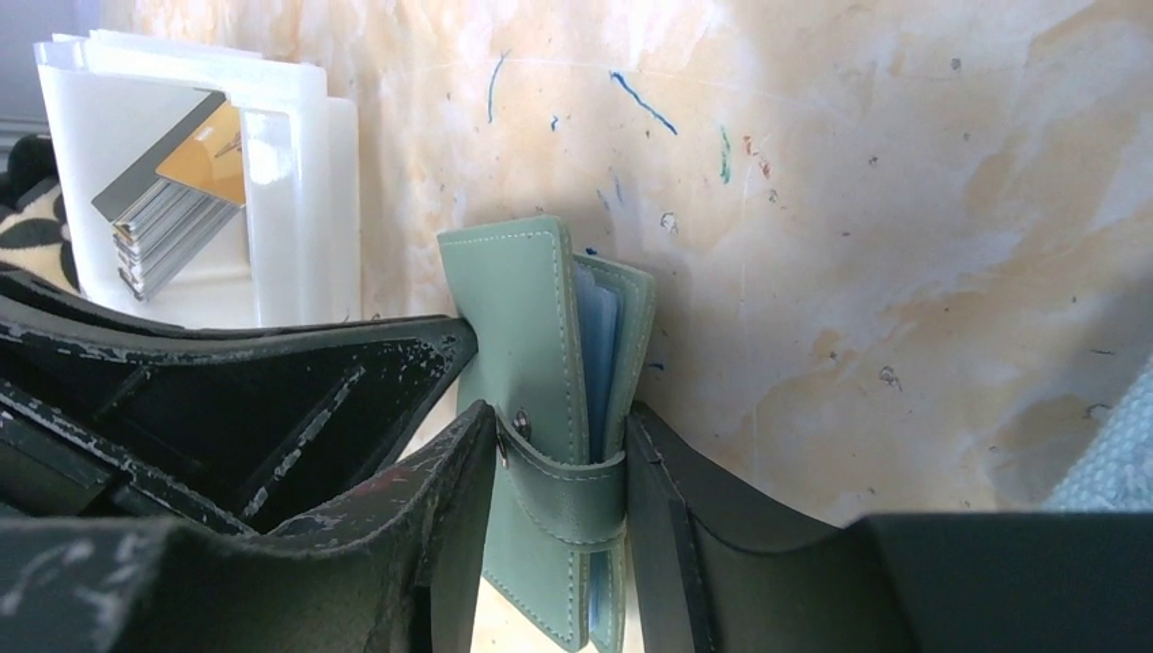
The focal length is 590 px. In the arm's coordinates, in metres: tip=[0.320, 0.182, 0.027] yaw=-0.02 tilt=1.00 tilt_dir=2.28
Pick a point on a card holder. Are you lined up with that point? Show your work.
Card holder: at (554, 543)
Spot straight below the gripper: (561, 411)
Offset right in the picture ≈ 0.007 m
Offset up in the picture ≈ -0.031 m
Picture right, in the arm's axes = (cos(yaw), sin(yaw)) = (cos(-0.02), sin(-0.02)) = (1.000, -0.020)
Picture up, in the arm's axes = (-sin(yaw), cos(yaw)) = (0.020, 1.000)
Move = offset right · picture right + offset up · picture up = 0.007 · (1.000, -0.020) + (-0.031) · (0.020, 1.000) = (0.006, -0.031) m
Target = tip + move = (0.320, 0.182) + (0.006, -0.031) = (0.326, 0.151) m
Length of the move = √(0.006² + (-0.031)²) = 0.032 m
Lined up (within 0.02 m)? 0.032 ≥ 0.02, so no
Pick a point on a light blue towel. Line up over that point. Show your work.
Light blue towel: at (1107, 483)
Spot straight below the gripper: (561, 411)
Offset right in the picture ≈ 0.103 m
Offset up in the picture ≈ 0.016 m (measured in the arm's xy plane; from this camera angle, the point appears below the landing spot)
Picture right, in the arm's axes = (cos(yaw), sin(yaw)) = (cos(-0.02), sin(-0.02)) = (1.000, -0.020)
Picture up, in the arm's axes = (-sin(yaw), cos(yaw)) = (0.020, 1.000)
Move = offset right · picture right + offset up · picture up = 0.103 · (1.000, -0.020) + 0.016 · (0.020, 1.000) = (0.103, 0.014) m
Target = tip + move = (0.320, 0.182) + (0.103, 0.014) = (0.423, 0.196) m
Length of the move = √(0.103² + 0.014²) = 0.104 m
Lined up before moving (within 0.02 m)? 0.104 ≥ 0.02, so no
